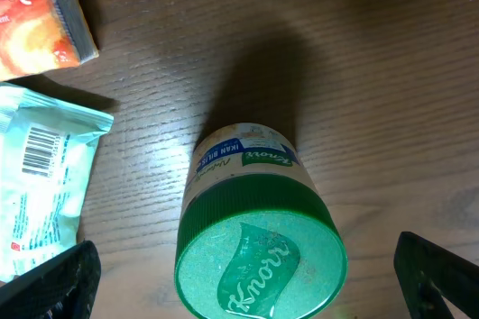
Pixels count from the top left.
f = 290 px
How long would the barcode be if I held it up to a ruler?
Around 2.3 cm long.
